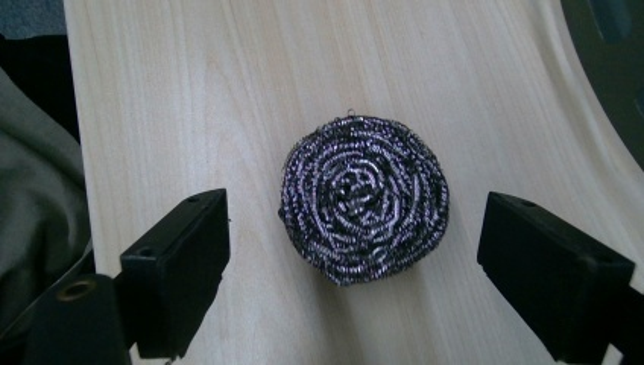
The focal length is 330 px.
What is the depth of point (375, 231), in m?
0.103
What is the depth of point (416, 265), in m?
0.139
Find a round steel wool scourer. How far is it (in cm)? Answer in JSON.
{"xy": [365, 207], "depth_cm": 10.4}
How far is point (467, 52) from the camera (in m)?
0.153
